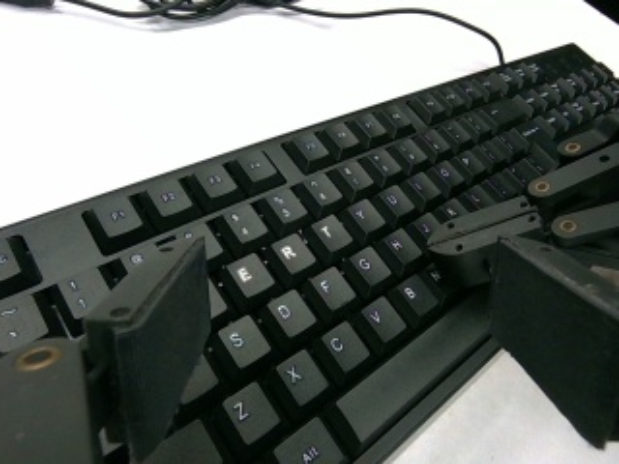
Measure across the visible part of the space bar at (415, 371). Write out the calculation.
Actual span ~ 1.6 cm
Edges: (399, 352), (429, 387)
Apparent span = sqrt((429 - 399)**2 + (387 - 352)**2) = 46 px
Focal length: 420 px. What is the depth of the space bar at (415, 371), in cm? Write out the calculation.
Depth = focal length * actual span / apparent span = 420 * 1.6 / 46 = 14.6 cm
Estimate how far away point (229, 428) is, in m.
0.12
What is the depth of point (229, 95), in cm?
22.7
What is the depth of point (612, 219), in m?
0.14
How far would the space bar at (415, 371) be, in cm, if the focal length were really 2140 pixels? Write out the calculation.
Depth = focal length * actual span / apparent span = 2140 * 1.6 / 46 = 74.4 cm
